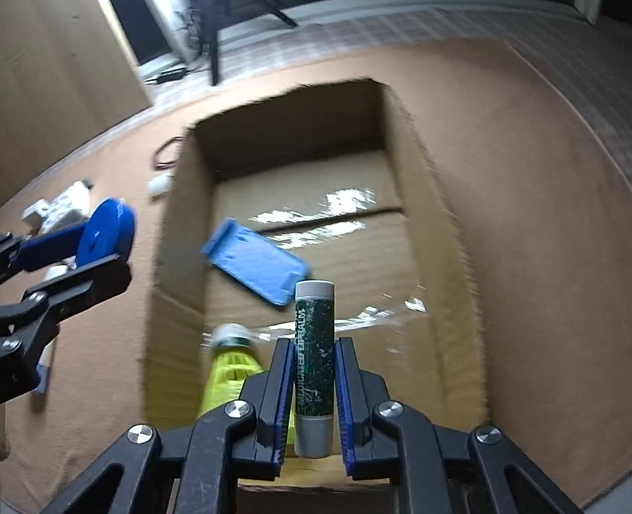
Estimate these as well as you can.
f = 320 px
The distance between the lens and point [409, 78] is 31.5 cm.
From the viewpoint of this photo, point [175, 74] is 43.9 cm away.
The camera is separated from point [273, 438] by 7.1 cm.
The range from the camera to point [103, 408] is 21.1 cm.
